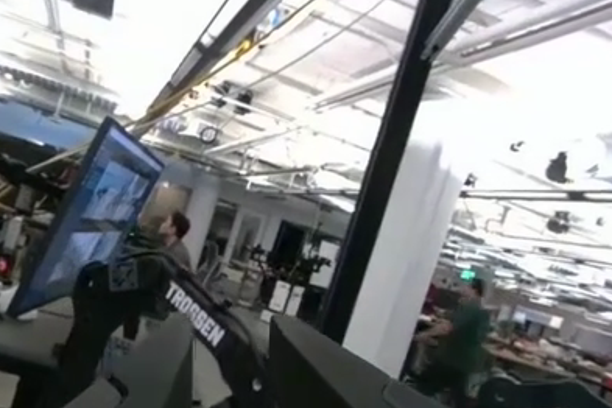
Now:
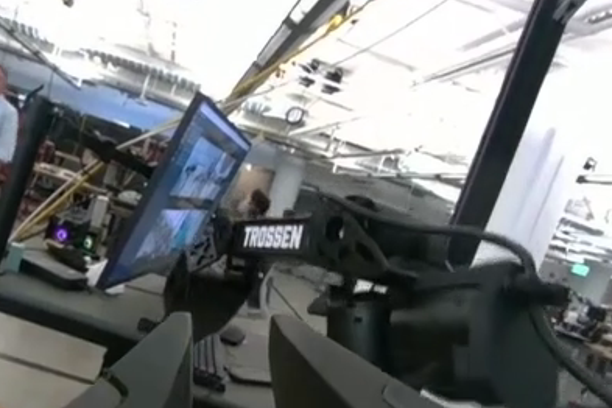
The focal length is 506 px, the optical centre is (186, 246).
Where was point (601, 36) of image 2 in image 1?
[475, 68]
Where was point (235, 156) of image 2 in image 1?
[148, 177]
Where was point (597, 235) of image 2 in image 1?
[479, 244]
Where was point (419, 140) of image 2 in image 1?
[324, 159]
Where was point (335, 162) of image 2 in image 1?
[249, 179]
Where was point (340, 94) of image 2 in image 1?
[251, 114]
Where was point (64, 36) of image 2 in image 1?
out of view
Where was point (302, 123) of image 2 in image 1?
[216, 142]
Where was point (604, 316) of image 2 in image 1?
[489, 316]
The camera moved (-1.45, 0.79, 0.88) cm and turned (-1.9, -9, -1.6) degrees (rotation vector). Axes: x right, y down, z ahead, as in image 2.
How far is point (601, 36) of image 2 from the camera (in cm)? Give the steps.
Match in image 1: (475, 68)
Lens distortion: too large to triangulate
Estimated depth: about 318.6 cm
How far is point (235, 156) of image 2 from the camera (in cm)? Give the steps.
Match in image 1: (148, 177)
Lens distortion: small
Without the rotation = (148, 177) rotated by (1.9, 9, 1.6) degrees = (230, 160)
Parallax in x = 230 - 235 = -5 px, too small to triangulate
Estimated depth: about 148.7 cm
